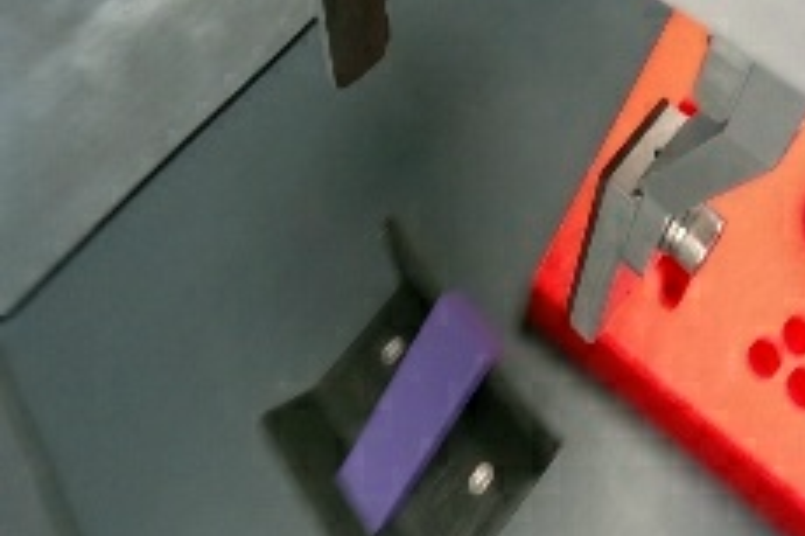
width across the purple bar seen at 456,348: 3.4 centimeters
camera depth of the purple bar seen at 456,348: 25.7 centimeters
